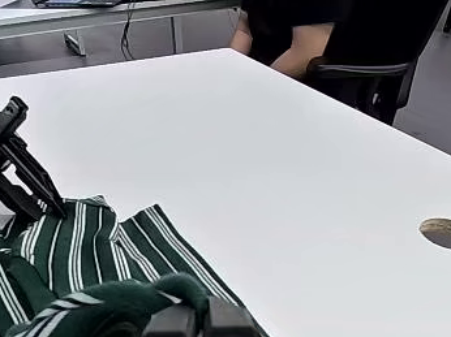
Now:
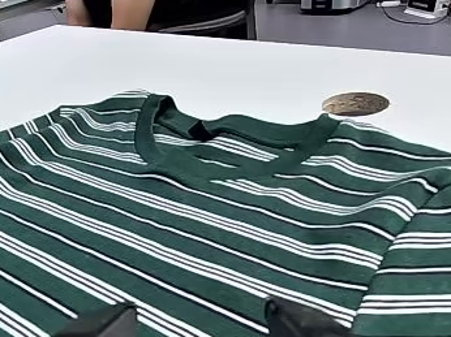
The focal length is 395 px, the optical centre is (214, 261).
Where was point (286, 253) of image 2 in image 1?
moved
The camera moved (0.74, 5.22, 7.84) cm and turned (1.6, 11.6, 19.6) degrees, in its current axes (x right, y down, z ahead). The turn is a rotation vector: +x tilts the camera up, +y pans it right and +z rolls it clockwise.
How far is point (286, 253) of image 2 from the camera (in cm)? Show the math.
In image 1: it moved, so can't triangulate
Estimated depth ≈ 20.0 cm
